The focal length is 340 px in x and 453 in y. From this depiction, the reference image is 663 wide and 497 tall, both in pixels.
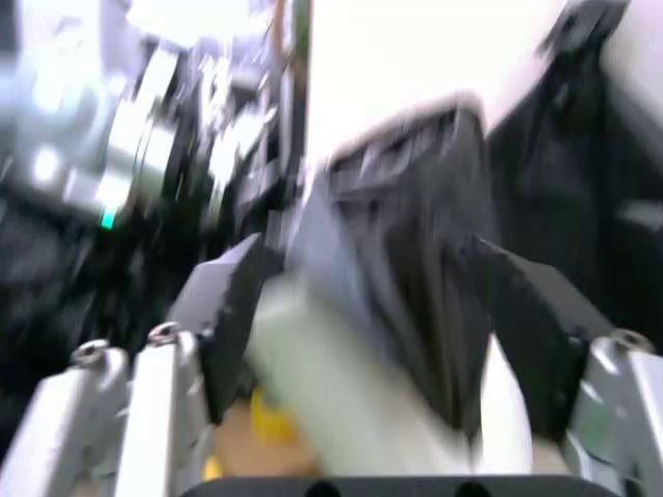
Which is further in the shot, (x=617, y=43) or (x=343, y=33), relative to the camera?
(x=343, y=33)

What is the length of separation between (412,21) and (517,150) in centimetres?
30.4

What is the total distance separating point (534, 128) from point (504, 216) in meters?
0.084

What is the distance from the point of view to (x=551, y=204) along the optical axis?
0.387 meters

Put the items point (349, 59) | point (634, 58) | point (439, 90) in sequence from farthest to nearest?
point (349, 59), point (439, 90), point (634, 58)

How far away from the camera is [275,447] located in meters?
0.652

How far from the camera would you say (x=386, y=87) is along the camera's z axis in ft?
2.192

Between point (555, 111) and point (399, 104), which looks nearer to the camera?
point (555, 111)

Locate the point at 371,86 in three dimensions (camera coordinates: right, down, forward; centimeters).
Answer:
(8.1, -25.0, 70.4)

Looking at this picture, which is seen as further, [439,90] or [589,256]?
[439,90]

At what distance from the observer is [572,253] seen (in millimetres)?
369

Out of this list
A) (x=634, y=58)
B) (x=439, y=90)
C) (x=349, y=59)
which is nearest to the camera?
(x=634, y=58)

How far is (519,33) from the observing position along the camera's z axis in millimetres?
465

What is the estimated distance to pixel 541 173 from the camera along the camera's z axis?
15.65 inches

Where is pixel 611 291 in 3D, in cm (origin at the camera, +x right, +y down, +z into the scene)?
(27.8, 3.2, 33.8)

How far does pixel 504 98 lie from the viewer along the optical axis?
0.483 meters

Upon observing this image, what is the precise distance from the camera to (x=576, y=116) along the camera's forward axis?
1.226 ft

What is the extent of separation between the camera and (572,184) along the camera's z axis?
1.217ft

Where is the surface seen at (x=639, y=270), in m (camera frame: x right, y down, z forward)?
(0.286, 0.016, 0.317)

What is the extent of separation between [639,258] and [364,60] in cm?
54.8

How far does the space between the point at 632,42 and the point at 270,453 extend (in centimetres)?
68.1

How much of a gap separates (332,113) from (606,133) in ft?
1.827

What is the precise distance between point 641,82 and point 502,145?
13.3 cm
